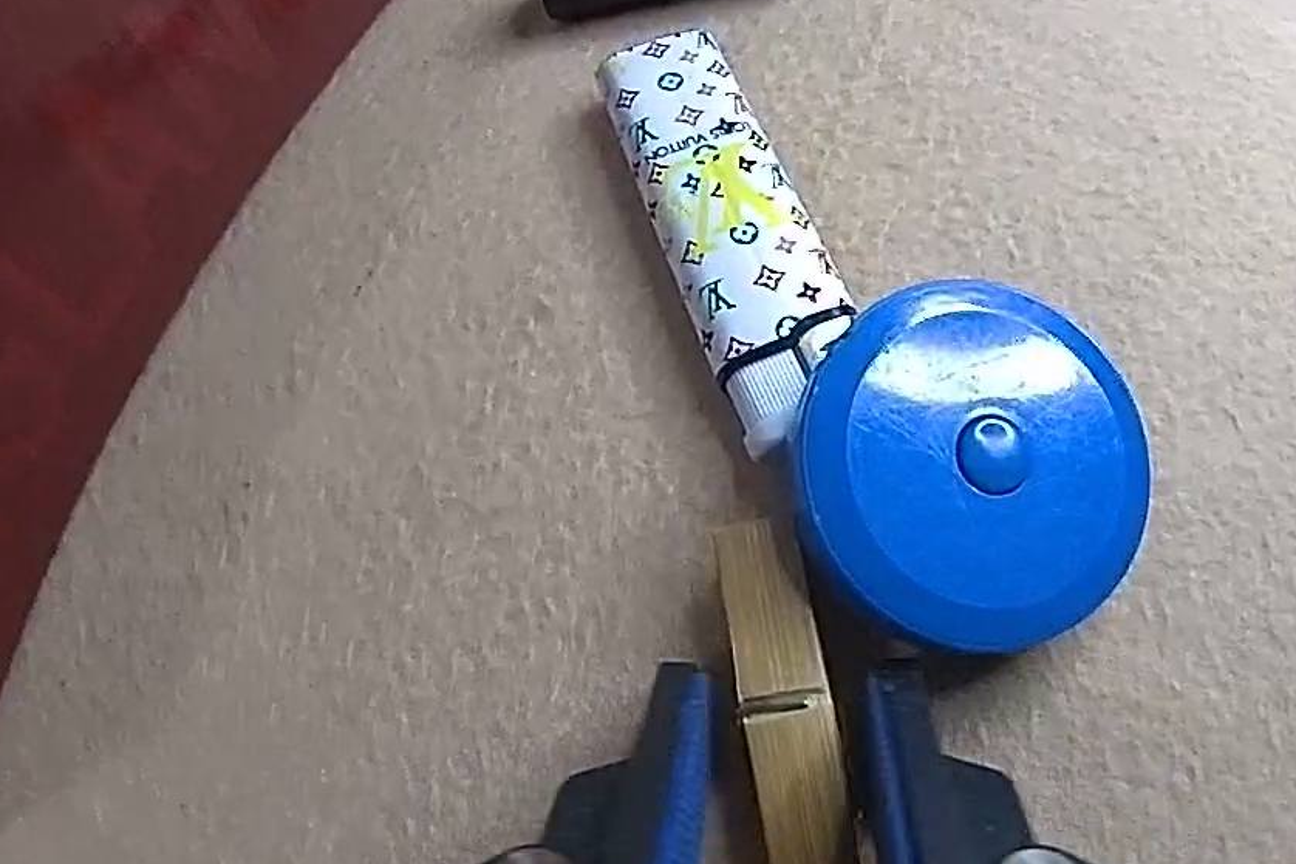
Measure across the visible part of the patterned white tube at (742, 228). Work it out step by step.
True size: about 2.3 cm
Edges: (667, 263), (801, 202)
Apparent size = sqrt((801 - 667)^2 + (263 - 202)^2) = 147 px
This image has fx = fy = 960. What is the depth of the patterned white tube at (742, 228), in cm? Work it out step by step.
Depth = focal length * true size / apparent size = 960 * 2.3 / 147 = 15.0 cm
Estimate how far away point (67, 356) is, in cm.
13.6
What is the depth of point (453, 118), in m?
0.172
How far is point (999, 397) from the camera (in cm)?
12.2
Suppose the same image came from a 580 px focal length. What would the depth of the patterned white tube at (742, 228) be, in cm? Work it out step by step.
Depth = focal length * true size / apparent size = 580 * 2.3 / 147 = 9.1 cm
